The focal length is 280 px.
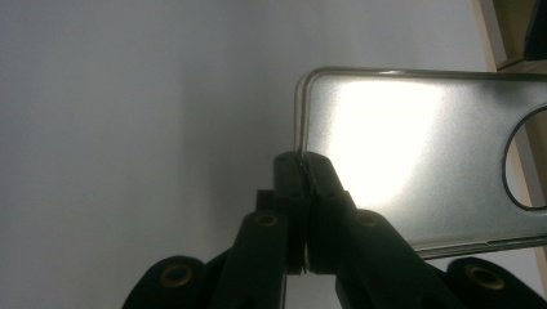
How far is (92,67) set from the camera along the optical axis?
0.136 meters

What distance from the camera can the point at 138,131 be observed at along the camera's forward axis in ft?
0.461

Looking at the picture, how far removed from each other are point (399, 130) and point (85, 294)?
142 millimetres

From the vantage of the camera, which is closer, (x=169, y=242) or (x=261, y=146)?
(x=169, y=242)

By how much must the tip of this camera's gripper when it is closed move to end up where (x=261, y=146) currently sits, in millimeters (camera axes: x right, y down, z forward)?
(-16, -12, 62)

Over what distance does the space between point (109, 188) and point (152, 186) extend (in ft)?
0.062

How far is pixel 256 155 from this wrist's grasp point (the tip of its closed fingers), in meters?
0.063

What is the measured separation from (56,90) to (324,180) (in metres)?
0.127

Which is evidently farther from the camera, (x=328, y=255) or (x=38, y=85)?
(x=38, y=85)

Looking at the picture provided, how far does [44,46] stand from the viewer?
0.127 m

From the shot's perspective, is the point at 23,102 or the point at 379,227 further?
the point at 23,102

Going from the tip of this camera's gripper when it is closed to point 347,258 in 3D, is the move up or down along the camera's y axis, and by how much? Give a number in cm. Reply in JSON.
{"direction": "down", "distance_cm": 1.8}

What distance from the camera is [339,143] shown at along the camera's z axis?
0.333ft

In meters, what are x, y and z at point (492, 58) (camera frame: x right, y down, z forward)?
(0.362, -0.160, 0.461)

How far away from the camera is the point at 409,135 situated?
10.3 centimetres

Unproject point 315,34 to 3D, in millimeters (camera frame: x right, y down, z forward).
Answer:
(33, -96, 223)

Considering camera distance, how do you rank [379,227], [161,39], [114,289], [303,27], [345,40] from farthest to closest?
[345,40] > [303,27] > [161,39] > [114,289] > [379,227]

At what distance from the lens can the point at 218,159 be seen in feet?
0.521

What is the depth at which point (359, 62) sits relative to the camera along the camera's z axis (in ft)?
0.801

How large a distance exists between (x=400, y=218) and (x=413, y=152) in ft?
0.095

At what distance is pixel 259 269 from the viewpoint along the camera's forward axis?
0.176ft

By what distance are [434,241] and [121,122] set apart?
6.06 inches

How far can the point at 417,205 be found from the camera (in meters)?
0.114

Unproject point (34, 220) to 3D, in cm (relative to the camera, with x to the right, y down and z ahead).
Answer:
(-9.7, 2.7, 11.3)

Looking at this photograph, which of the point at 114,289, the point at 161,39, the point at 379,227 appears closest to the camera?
the point at 379,227

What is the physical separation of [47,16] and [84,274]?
0.392 feet

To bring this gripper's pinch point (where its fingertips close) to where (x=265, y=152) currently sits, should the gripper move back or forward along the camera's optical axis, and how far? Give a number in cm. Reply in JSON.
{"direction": "forward", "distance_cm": 6.3}
